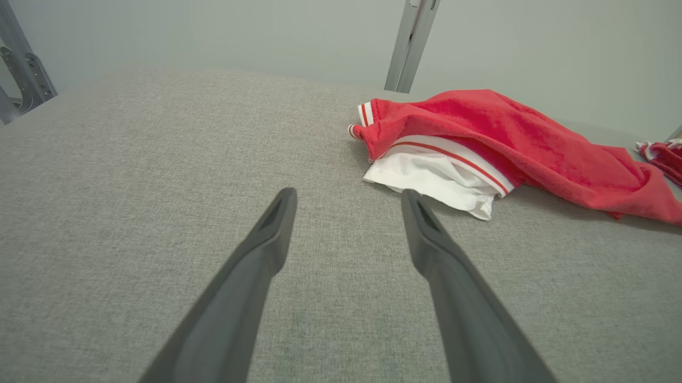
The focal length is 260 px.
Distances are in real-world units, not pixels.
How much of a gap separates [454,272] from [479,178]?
18.4 cm

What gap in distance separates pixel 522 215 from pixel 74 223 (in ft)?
1.163

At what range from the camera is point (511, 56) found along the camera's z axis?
679 mm

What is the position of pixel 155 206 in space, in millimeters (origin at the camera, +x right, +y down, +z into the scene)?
(-136, 17, 188)

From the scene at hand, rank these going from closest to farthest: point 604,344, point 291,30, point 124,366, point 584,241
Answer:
point 124,366 < point 604,344 < point 584,241 < point 291,30

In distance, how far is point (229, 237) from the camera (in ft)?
0.588

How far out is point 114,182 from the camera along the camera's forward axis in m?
0.199

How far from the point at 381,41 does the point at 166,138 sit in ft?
1.913

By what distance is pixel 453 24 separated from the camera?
2.072 ft

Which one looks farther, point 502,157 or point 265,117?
point 265,117

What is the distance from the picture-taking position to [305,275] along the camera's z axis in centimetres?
16.9

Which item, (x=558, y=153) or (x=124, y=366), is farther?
(x=558, y=153)

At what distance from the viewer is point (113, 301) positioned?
0.467 ft

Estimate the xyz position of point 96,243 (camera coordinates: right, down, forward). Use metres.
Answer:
(-0.158, 0.040, 0.163)

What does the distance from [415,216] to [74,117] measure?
0.360m

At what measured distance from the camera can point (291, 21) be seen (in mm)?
622

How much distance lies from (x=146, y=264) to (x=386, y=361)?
0.513 feet

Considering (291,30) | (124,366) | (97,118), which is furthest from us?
(291,30)

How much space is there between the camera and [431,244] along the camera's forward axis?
0.262 feet

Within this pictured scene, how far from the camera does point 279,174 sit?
0.745 feet

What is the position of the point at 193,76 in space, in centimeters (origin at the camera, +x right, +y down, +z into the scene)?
(-20.9, -15.2, 36.4)

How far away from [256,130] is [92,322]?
7.71 inches

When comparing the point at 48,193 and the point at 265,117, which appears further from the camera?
the point at 265,117
